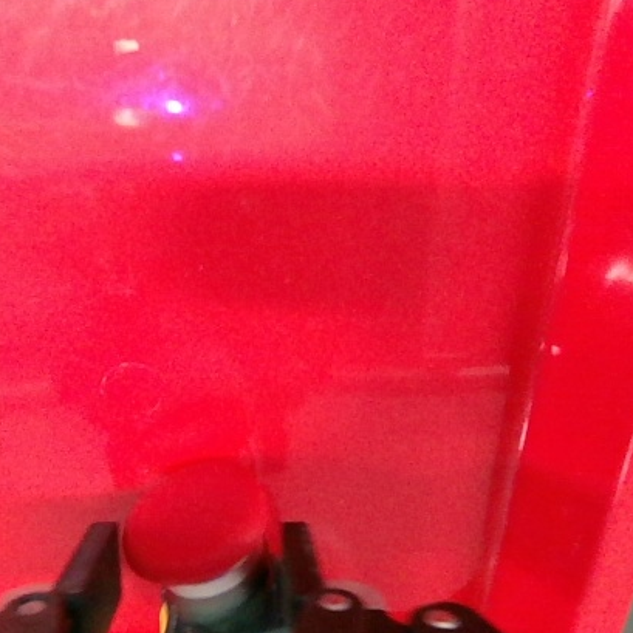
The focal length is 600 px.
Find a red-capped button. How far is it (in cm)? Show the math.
Pixel: (205, 519)
Endpoints: (130, 563), (260, 484)
Span in the image = √((260 − 130)² + (563 − 484)²) = 152 px
Physical span ≈ 3.7 cm
Depth = focal length × physical span ÷ span in the image = 600 × 3.7 ÷ 152 = 14.6 cm
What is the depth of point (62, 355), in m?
0.15
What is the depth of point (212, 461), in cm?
16.5
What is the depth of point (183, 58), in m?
0.12
